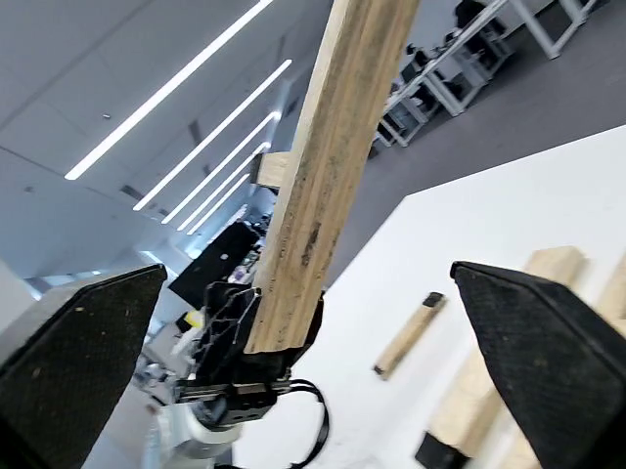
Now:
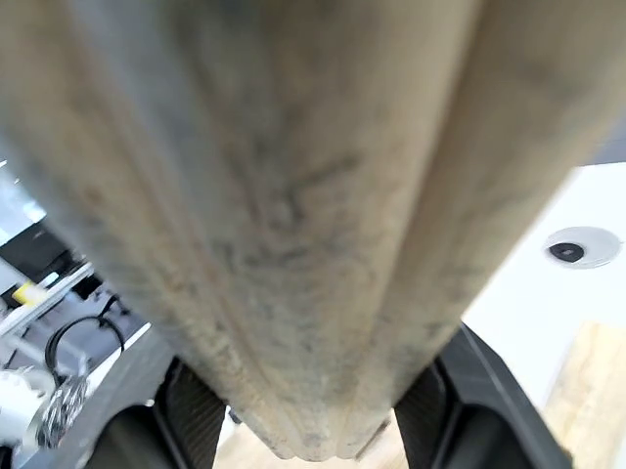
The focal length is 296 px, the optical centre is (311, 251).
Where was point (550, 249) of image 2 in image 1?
out of view
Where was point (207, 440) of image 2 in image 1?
on the gripper
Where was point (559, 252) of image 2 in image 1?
out of view
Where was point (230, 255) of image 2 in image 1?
moved
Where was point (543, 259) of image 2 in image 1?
out of view
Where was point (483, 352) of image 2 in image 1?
on the gripper
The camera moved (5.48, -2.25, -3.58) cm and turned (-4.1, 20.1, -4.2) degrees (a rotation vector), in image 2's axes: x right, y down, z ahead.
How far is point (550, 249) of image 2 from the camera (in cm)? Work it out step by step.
In image 1: out of view, so can't triangulate
Depth ≈ 29.0 cm
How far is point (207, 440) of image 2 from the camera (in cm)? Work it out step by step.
In image 1: it moves with the camera, so can't triangulate
Depth ≈ 6.6 cm
